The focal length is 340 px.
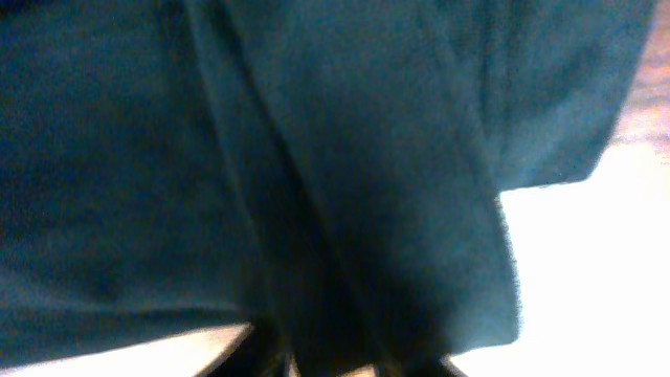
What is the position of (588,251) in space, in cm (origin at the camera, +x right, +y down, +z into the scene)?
(7.2, 1.8, 9.5)

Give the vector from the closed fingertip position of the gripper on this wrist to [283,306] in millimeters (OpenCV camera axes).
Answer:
(-14, 0, 6)

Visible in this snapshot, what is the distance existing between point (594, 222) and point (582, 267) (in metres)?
0.014

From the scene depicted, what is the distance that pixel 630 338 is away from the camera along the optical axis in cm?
10.7

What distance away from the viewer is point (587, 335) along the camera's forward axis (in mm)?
105

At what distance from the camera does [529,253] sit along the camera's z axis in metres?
0.095

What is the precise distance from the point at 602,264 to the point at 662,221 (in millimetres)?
19

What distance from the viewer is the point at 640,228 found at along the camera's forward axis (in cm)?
9.3

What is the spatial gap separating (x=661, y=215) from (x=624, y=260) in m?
0.015

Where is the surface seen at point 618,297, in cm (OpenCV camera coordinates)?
(8.6, 3.3, 10.1)

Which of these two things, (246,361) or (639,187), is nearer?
(246,361)

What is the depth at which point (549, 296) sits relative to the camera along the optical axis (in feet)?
0.326

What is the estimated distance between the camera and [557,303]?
10.0 centimetres

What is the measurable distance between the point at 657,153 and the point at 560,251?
34mm

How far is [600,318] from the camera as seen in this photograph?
0.103 metres

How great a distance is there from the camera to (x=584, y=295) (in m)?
0.100

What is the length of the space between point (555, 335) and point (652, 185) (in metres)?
0.052

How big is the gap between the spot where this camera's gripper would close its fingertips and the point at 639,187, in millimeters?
88

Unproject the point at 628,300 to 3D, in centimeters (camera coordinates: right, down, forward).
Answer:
(8.9, 3.4, 10.1)

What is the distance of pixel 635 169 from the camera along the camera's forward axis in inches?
3.41

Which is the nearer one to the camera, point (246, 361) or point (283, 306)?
point (246, 361)

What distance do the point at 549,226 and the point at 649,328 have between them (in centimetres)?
5.3
